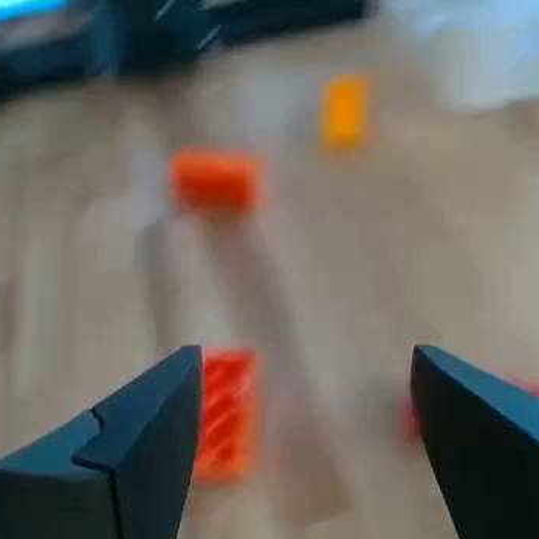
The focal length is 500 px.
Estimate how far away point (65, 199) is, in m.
0.41
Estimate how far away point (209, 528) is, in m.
0.25
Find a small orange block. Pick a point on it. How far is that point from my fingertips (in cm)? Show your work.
Where the fingertips would meet: pixel (313, 366), depth: about 10.9 cm
Small orange block: pixel (230, 417), depth: about 26.1 cm
Ahead = object depth - fingertip depth = 26.1 - 10.9 = 15.2 cm
Right of the fingertips: about -2.9 cm
Down from the fingertips: about 5.2 cm
Straight-line distance = sqrt(ahead^2 + right^2 + down^2) = sqrt(15.2^2 + (-2.9)^2 + 5.2^2) = 16.3 cm
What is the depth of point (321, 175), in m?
0.40
